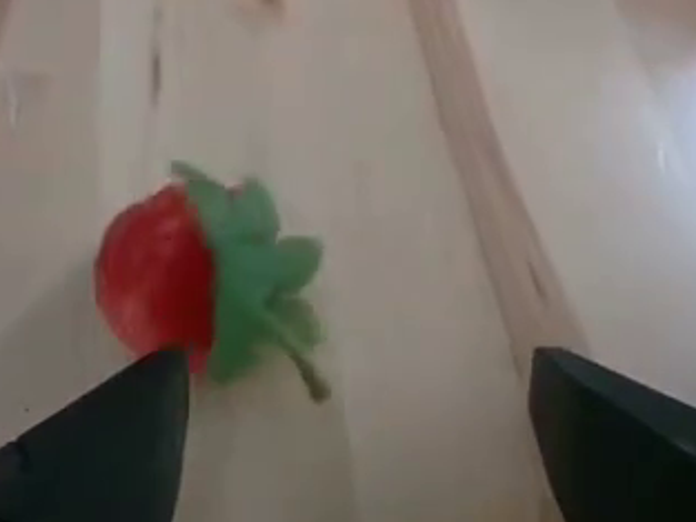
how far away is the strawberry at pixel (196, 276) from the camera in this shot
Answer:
12.8 centimetres
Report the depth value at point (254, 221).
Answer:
14.3 centimetres
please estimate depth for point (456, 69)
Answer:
17.8 centimetres
